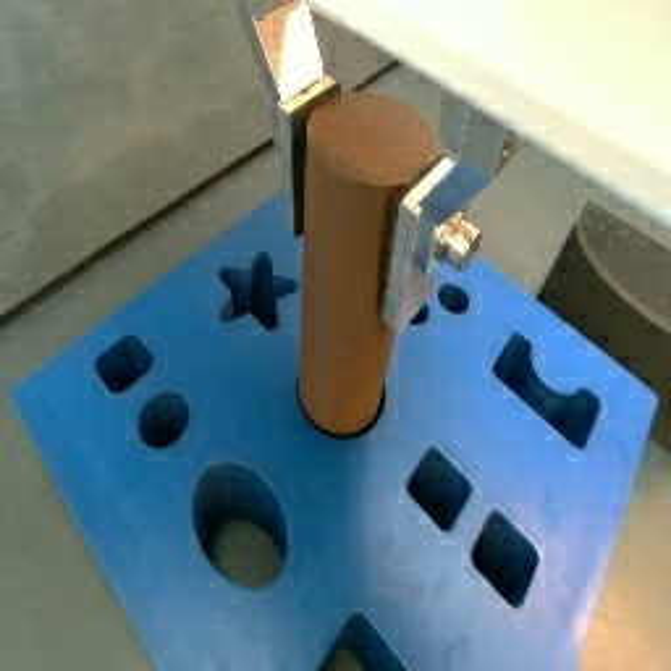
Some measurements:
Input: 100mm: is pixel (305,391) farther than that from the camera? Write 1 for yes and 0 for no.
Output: 1
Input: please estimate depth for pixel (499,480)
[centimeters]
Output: 18.3cm
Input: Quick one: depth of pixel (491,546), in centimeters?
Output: 18.6cm
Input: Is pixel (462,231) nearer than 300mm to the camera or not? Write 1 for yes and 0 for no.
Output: 1
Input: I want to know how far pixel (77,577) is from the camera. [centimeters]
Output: 19.5cm
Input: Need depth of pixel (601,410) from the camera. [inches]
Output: 8.1in
